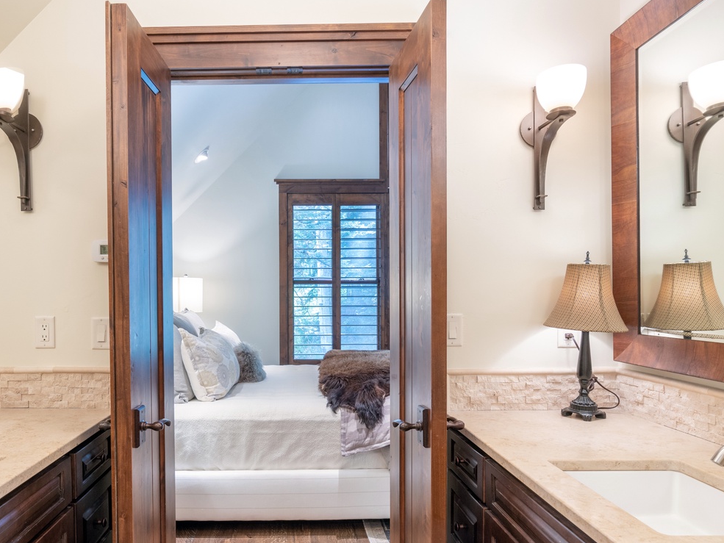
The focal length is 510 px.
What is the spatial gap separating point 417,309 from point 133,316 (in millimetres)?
836

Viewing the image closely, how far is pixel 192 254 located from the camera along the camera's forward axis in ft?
18.1

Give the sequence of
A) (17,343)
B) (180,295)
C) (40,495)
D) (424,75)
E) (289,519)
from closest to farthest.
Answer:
(40,495) → (424,75) → (17,343) → (289,519) → (180,295)

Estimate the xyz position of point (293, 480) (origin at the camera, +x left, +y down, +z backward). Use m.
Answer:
(0.37, 1.10, -2.59)

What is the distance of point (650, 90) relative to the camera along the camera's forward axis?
6.42 feet

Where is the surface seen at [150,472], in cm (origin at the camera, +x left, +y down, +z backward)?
(66, 62, -146)

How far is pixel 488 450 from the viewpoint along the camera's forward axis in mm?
1523

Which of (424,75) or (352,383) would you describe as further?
(352,383)

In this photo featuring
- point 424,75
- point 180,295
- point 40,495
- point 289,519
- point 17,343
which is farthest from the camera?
point 180,295

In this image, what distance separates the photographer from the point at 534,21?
2.13 m

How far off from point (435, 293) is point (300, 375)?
250 centimetres

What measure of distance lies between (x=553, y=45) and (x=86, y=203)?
6.23ft

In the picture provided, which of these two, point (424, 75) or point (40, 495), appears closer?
point (40, 495)

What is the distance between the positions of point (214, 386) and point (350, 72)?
1.84 meters

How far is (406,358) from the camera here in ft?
5.63

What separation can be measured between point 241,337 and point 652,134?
4438mm

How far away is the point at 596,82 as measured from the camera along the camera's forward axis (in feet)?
7.10

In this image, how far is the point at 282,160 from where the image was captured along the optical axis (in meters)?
5.71

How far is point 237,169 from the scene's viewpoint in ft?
18.5

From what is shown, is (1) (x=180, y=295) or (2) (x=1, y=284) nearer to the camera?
(2) (x=1, y=284)

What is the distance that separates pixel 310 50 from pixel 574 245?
1.24 meters

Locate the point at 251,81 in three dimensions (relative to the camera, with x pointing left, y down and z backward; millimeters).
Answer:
(417, -691, -1859)

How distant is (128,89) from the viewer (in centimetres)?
127
